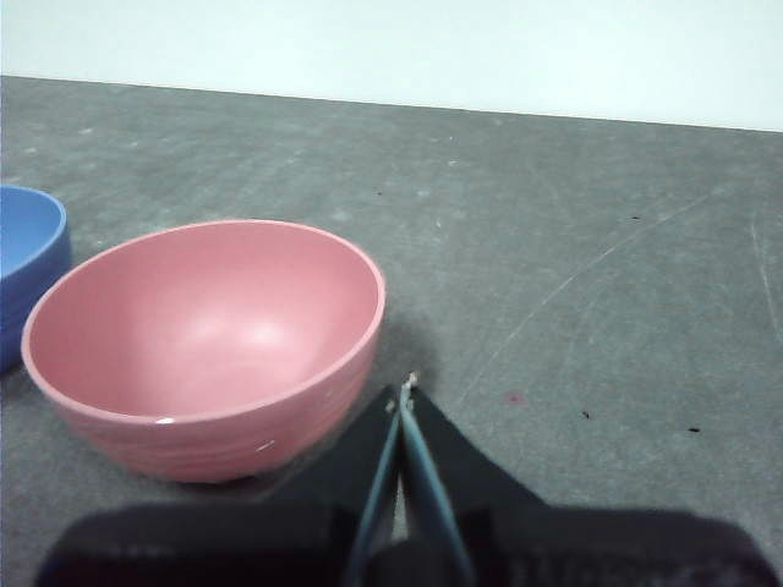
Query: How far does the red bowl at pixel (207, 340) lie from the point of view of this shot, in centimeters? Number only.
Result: 30.5
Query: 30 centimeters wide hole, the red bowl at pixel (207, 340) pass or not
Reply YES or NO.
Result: YES.
